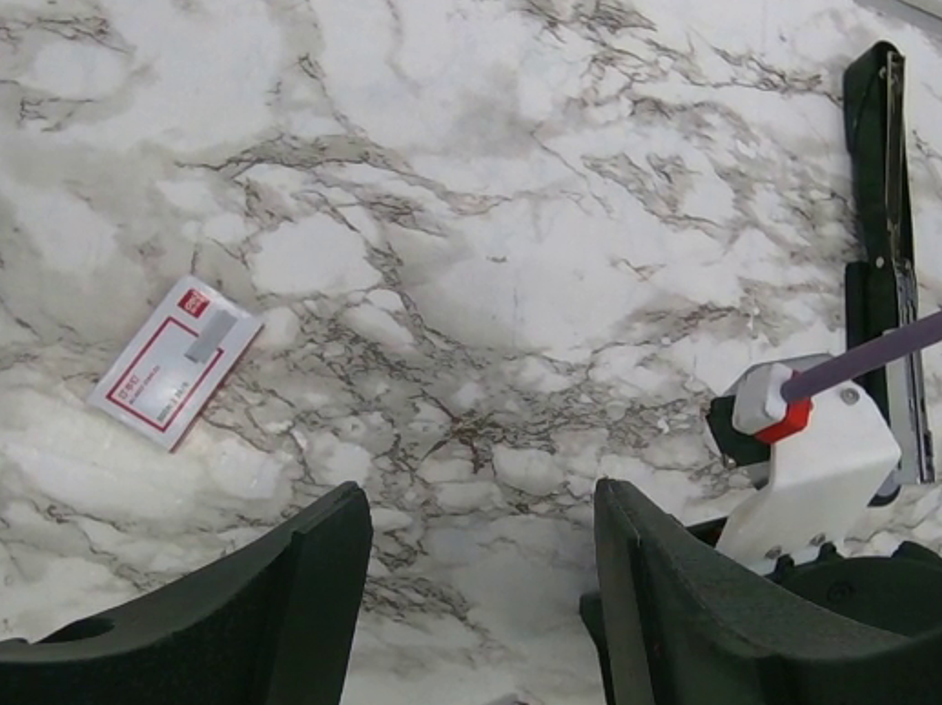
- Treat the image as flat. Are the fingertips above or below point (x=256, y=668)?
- The fingertips appear above point (x=256, y=668) in the image.
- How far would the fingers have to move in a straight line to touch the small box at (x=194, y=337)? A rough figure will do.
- Looks like 21 cm.
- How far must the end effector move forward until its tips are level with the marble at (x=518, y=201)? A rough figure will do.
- Estimated 24 cm.
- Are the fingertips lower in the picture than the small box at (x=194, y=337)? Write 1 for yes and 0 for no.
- 1.
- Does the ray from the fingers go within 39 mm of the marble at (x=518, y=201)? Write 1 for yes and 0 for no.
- 0
